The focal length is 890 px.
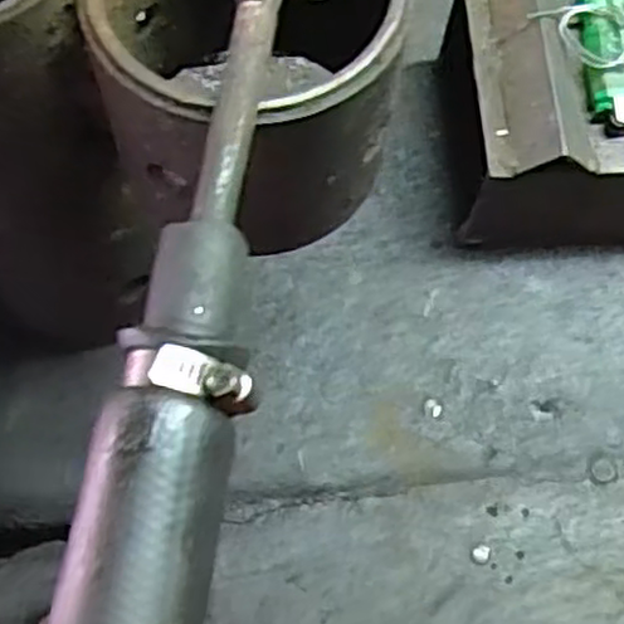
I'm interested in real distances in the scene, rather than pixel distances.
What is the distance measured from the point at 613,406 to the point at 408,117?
0.610 feet

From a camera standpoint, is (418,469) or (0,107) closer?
(0,107)

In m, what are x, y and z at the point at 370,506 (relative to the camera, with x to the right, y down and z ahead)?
(0.027, 0.090, 0.417)

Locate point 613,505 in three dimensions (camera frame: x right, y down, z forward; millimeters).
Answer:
(139, 89, 419)

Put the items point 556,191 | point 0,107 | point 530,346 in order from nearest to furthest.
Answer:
1. point 0,107
2. point 556,191
3. point 530,346

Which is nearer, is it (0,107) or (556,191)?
(0,107)

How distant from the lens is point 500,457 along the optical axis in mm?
423

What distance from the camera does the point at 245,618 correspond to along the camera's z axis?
1.298 feet

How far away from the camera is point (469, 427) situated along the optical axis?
16.82 inches

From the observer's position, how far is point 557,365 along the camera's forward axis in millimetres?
440

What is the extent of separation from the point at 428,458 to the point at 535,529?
0.187 feet

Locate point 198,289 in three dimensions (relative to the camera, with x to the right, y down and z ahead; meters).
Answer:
(-0.024, -0.005, 0.187)

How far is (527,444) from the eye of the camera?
426 mm

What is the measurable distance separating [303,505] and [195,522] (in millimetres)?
243

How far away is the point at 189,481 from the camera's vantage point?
0.573 ft

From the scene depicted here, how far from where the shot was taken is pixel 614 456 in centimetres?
42.7

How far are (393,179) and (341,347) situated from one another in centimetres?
9.9

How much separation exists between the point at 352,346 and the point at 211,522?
0.26 metres

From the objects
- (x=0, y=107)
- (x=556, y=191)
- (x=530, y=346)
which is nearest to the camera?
(x=0, y=107)

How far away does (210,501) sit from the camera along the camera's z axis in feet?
0.60

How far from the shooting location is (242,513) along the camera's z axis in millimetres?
409

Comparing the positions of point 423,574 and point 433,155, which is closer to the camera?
point 423,574

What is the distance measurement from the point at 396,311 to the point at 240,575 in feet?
0.48
